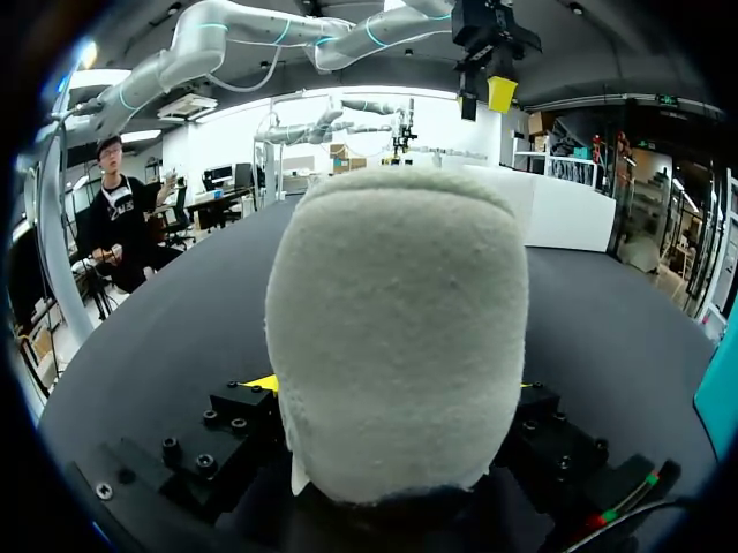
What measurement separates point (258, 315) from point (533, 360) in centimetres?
24.0

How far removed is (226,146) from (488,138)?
17.352ft

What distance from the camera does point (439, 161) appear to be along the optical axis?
140.90 inches

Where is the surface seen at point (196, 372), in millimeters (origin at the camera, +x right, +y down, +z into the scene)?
(-143, 67, 132)

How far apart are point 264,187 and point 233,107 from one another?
11.583ft

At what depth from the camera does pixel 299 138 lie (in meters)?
1.529

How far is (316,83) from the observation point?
10.627 ft

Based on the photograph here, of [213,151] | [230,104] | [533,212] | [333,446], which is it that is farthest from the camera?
[213,151]

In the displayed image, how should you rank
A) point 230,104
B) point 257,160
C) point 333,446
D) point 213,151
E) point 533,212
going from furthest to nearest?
point 213,151 > point 230,104 > point 257,160 > point 533,212 > point 333,446

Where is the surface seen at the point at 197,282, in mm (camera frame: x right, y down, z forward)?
(-255, -1, 255)

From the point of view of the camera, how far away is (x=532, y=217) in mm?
379

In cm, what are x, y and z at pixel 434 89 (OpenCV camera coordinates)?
(91.0, -369.7, 344.9)

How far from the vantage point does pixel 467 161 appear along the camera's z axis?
3.638 meters

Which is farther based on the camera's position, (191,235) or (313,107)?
(313,107)

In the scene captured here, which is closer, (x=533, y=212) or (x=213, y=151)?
(x=533, y=212)

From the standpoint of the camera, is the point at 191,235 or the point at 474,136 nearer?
the point at 191,235

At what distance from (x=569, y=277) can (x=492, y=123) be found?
503.0 cm

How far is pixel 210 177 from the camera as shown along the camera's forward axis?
124.88 inches

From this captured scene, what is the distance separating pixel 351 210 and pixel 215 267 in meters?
0.351

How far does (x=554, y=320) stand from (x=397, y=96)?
4.918m

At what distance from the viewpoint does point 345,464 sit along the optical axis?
4.9 cm

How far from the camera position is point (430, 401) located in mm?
49

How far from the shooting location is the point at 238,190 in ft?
5.744
